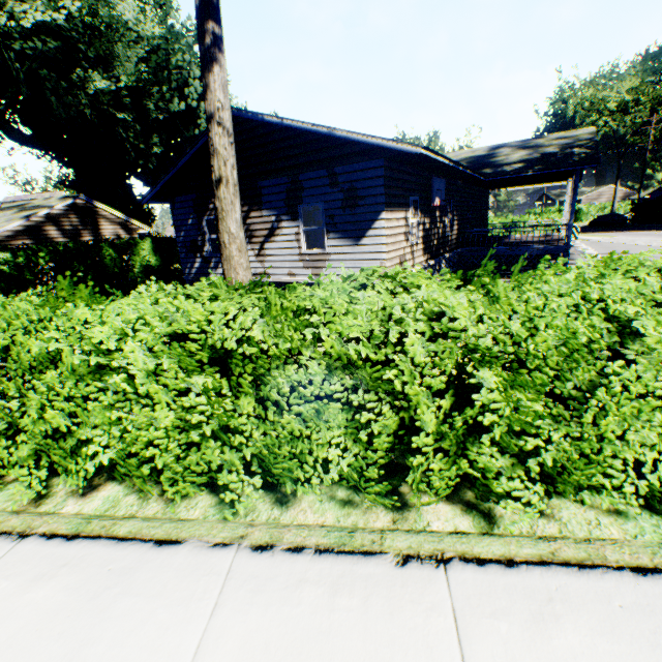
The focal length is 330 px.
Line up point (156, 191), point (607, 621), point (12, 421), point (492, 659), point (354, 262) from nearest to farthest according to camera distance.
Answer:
1. point (492, 659)
2. point (607, 621)
3. point (12, 421)
4. point (354, 262)
5. point (156, 191)

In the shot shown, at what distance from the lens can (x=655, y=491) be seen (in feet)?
10.00

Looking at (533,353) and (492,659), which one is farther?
(533,353)

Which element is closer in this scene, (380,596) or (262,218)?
(380,596)

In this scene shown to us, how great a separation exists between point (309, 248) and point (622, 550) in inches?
878

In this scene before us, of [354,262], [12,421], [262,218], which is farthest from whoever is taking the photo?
[262,218]

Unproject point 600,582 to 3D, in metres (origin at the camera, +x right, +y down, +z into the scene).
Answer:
(2.02, 1.89, 2.48)

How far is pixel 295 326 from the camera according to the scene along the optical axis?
3014 millimetres

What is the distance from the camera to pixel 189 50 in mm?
23156

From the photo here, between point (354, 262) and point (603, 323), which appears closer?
point (603, 323)

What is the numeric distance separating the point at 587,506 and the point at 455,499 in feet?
4.02

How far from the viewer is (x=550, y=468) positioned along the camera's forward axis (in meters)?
2.83

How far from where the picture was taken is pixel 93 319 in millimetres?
3137

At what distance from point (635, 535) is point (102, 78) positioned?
95.0 ft

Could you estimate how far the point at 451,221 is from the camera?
1623cm

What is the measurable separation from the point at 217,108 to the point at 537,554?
31.4 feet

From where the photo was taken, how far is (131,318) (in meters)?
3.08

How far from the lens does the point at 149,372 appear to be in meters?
3.15

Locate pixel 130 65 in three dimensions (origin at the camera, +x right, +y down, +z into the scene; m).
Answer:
(-12.32, -16.33, 20.38)

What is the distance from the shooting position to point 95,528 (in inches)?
130

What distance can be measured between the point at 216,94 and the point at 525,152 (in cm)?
1662

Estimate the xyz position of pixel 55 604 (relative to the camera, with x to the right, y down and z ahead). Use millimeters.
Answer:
(-2193, 2176, 2633)

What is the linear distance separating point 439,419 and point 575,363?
1.16 m
